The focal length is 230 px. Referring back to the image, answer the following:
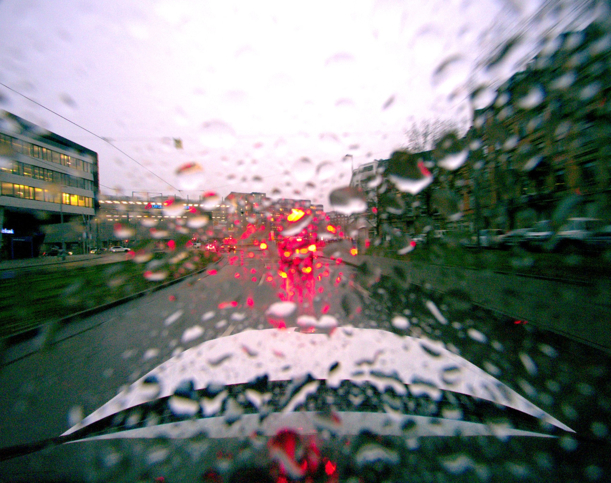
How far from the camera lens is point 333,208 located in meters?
28.2

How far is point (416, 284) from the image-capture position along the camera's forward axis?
7.42 meters

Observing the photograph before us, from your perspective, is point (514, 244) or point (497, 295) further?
point (514, 244)

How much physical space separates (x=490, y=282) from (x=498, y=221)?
108 feet

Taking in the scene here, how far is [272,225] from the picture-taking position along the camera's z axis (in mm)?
47509

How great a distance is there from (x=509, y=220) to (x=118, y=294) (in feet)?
128

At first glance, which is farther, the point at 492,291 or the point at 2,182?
the point at 2,182

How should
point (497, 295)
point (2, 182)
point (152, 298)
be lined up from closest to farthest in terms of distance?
point (497, 295)
point (152, 298)
point (2, 182)

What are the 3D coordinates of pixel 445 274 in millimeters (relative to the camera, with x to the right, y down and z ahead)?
(4897, 1220, 8236)

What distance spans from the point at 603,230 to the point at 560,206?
1986 centimetres

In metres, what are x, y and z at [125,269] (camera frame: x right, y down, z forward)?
(-11.68, 1.82, 14.49)

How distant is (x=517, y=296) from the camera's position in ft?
16.6

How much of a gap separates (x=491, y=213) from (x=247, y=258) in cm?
5756

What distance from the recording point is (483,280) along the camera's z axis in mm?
6766

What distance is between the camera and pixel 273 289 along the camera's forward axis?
7.36 meters

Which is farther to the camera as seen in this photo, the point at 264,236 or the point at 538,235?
the point at 264,236

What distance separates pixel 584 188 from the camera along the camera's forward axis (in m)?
20.9

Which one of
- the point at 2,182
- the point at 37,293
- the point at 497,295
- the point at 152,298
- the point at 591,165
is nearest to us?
the point at 497,295

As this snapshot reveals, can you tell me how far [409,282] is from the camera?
7.78 meters

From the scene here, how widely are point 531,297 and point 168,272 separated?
1356 centimetres

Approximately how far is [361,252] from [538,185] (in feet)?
72.7

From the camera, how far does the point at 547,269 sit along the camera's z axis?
6973 mm

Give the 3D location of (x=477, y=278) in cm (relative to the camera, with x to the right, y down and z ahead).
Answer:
(520, 117, 707)
